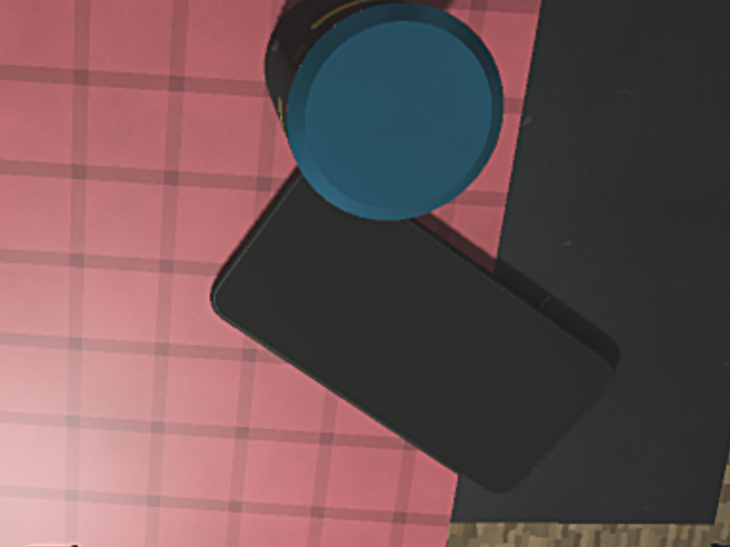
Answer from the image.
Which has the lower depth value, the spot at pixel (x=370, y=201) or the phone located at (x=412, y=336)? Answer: the spot at pixel (x=370, y=201)
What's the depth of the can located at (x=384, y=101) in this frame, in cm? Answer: 23.5 centimetres
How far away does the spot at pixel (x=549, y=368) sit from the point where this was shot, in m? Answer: 0.405 metres
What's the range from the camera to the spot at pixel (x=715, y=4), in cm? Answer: 37.9 centimetres
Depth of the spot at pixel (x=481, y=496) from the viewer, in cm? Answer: 43.1 centimetres
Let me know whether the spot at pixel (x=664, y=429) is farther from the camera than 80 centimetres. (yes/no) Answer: no
